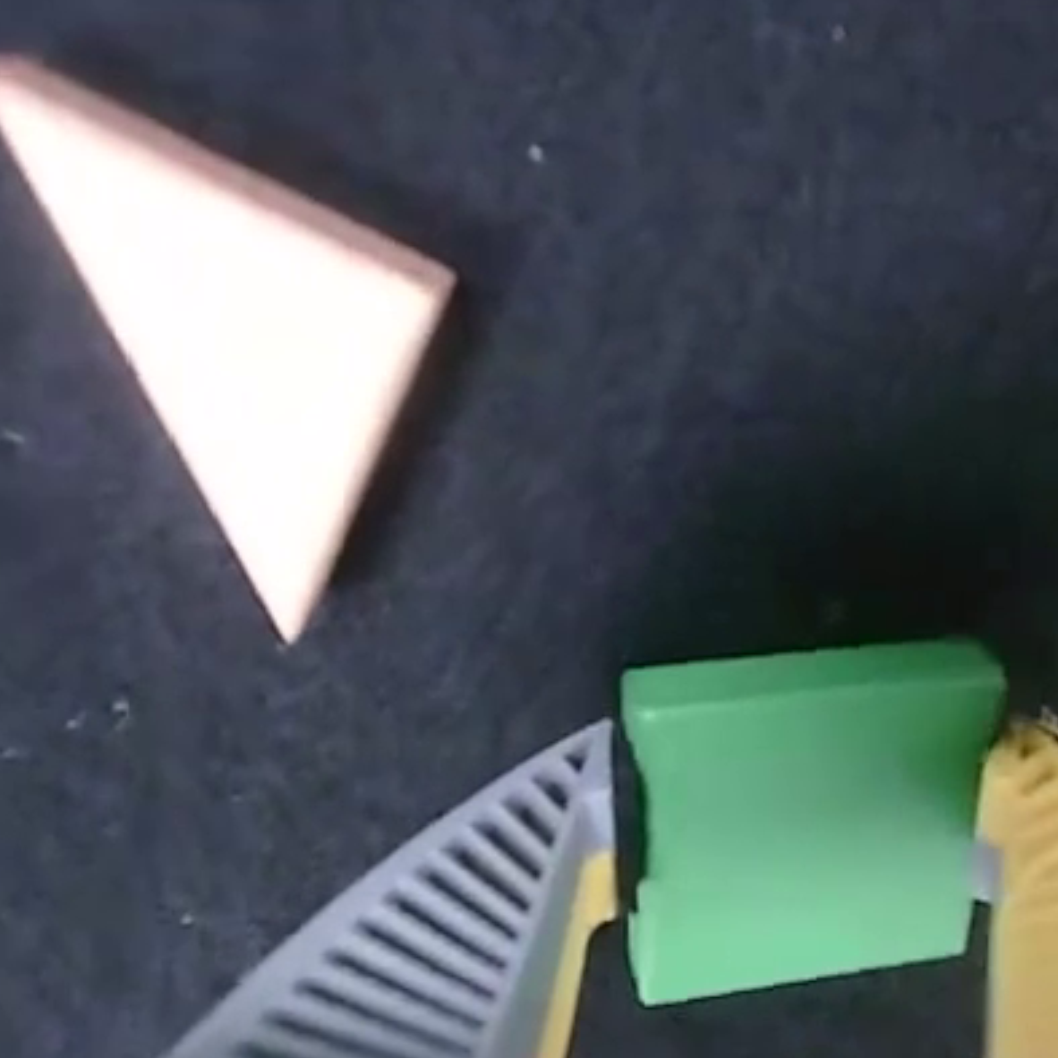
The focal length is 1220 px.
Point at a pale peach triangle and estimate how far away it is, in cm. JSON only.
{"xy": [234, 326], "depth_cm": 9.3}
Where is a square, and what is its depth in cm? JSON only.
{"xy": [806, 844], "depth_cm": 11.6}
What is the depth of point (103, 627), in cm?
11.4
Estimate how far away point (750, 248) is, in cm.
9.9
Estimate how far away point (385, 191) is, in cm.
9.6
